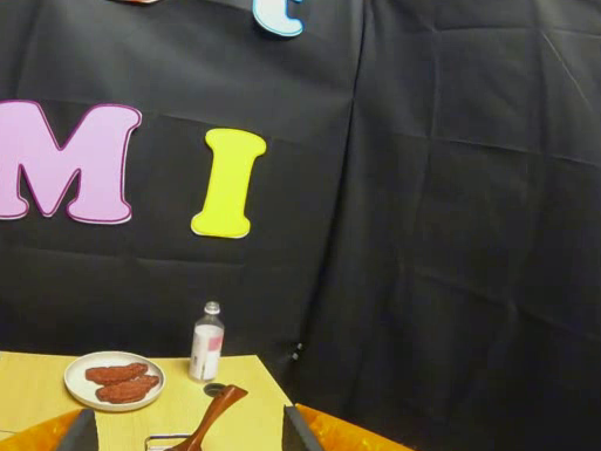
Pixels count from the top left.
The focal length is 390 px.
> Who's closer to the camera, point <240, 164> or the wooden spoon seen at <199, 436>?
The wooden spoon seen at <199, 436>.
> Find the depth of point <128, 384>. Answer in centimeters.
58.4 cm.
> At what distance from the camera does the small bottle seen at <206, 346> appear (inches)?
26.2 in.
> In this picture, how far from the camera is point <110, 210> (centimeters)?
75.8 cm.
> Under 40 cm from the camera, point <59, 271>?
No.
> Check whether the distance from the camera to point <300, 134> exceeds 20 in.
Yes.
